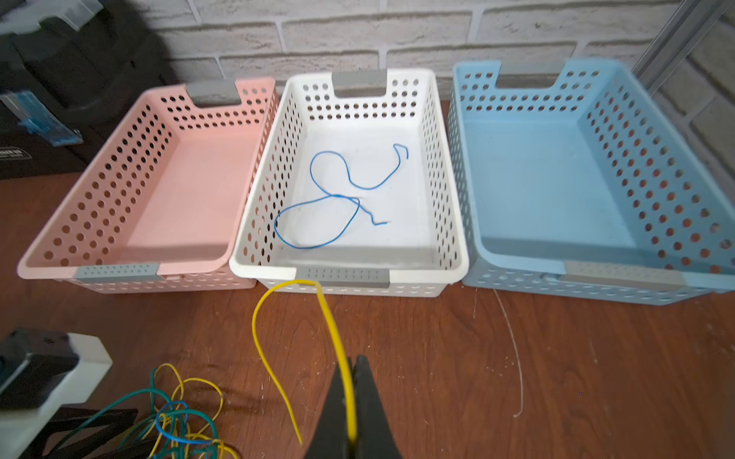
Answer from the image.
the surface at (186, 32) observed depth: 45cm
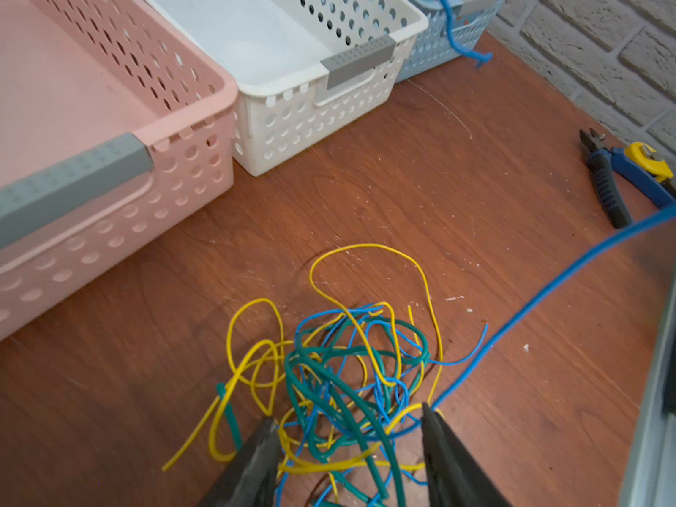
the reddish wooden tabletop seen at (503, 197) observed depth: 30cm
